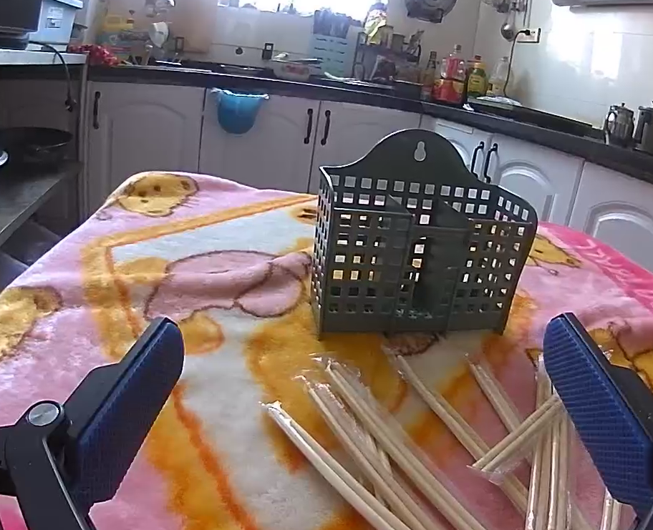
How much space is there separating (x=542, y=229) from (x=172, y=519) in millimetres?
747

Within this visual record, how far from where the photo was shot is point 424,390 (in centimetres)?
29.0

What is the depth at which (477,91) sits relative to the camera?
186.5cm

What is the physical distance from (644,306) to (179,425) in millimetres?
523

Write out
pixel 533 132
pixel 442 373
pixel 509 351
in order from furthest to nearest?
pixel 533 132
pixel 509 351
pixel 442 373

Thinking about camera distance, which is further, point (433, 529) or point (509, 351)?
point (509, 351)

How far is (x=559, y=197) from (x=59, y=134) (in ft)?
4.84

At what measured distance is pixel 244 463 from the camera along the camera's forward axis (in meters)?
0.22

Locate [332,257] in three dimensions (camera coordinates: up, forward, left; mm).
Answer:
(5, 326, -4)

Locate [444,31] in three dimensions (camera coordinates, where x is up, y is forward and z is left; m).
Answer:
(1.194, 1.991, -0.602)

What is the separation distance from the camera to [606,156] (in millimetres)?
827

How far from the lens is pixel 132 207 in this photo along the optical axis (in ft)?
1.83

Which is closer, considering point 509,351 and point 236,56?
point 509,351

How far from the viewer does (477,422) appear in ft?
0.88

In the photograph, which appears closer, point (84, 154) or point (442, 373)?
point (442, 373)

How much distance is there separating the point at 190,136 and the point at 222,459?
1366mm

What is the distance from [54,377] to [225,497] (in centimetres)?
14.2

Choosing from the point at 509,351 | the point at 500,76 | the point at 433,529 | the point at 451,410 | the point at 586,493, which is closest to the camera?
the point at 433,529

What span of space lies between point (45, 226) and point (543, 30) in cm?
218.7

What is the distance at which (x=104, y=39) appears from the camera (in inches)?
60.38

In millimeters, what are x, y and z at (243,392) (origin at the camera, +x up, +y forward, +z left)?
(-84, 276, 54)

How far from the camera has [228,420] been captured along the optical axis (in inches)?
9.83

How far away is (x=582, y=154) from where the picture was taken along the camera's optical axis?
90.6 cm
